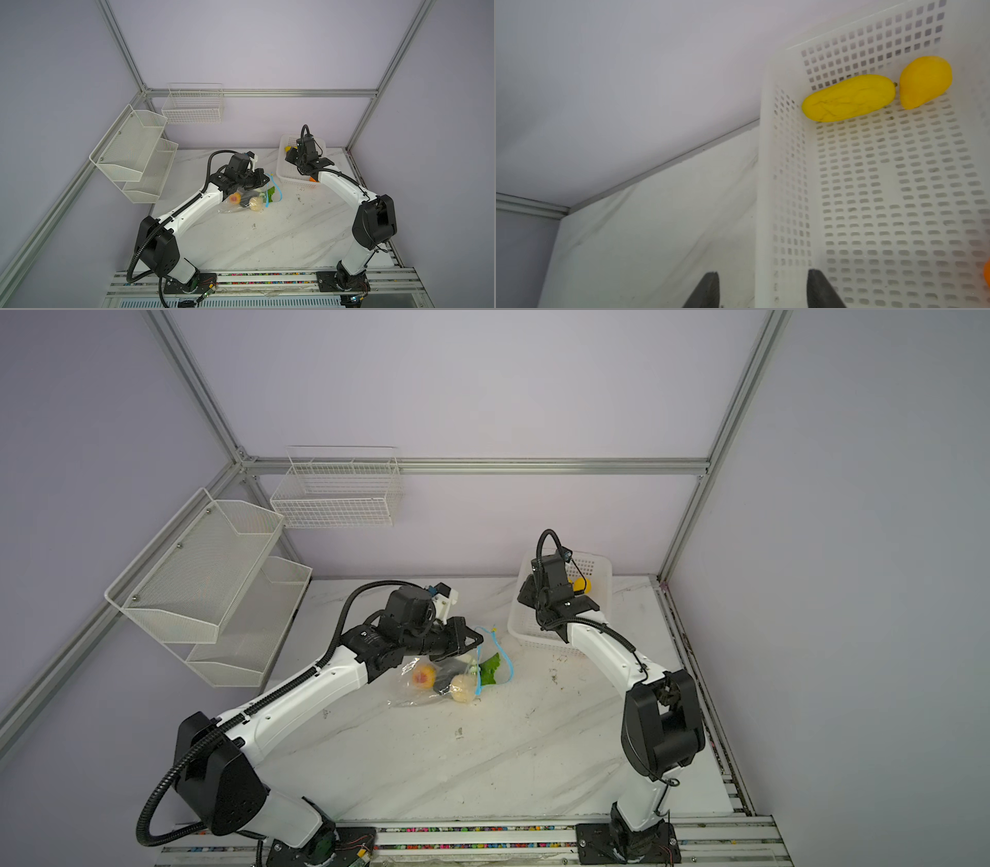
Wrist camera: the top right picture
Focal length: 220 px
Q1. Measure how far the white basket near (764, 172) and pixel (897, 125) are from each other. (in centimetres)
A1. Approximately 19.7 centimetres

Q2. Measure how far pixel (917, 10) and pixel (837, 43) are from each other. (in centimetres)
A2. Approximately 8.8 centimetres

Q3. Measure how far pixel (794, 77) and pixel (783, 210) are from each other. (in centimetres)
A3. Approximately 18.3 centimetres

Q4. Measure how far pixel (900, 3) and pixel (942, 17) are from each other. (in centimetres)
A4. Approximately 5.3 centimetres

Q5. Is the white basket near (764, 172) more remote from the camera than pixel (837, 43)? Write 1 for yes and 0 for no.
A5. 0

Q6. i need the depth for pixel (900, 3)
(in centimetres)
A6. Approximately 23.4 centimetres

